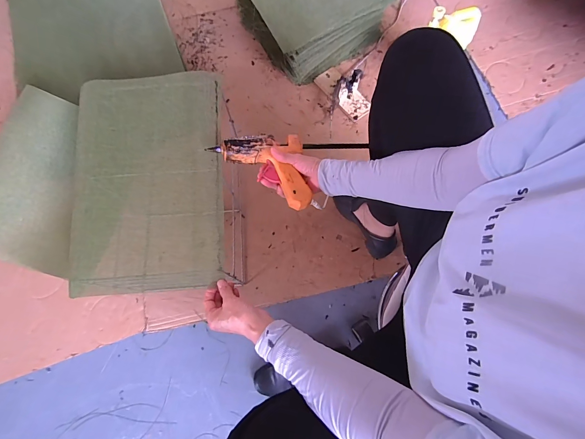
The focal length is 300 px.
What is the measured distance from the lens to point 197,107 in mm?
620

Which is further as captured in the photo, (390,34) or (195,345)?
(390,34)

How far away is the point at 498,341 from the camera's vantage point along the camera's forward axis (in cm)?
21.9

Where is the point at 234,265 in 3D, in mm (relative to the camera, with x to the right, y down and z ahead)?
(-153, 122, 786)

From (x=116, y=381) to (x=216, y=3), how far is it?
48.11 inches

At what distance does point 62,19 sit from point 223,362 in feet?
3.96

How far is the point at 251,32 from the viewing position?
0.98 metres

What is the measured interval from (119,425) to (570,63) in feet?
5.45

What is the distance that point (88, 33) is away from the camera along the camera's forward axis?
974 millimetres

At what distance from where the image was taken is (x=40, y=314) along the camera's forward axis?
30.42 inches

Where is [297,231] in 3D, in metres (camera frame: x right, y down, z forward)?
(0.013, 0.034, 0.821)

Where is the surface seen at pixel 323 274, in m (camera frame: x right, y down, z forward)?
(0.083, 0.145, 0.787)

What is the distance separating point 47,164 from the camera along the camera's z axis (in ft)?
2.63

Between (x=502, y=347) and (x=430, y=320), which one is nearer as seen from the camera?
(x=502, y=347)

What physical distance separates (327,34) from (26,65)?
0.95m

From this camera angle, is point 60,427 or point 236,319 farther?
point 60,427

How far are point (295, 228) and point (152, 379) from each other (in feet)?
1.71

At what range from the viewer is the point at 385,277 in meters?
0.78

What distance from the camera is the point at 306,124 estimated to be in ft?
3.01

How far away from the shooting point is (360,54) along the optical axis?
989 mm

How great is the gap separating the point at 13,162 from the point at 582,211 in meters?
1.09

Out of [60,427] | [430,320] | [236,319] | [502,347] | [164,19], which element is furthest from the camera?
[164,19]

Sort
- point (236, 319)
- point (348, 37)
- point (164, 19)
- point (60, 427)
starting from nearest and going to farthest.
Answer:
point (236, 319) < point (60, 427) < point (348, 37) < point (164, 19)
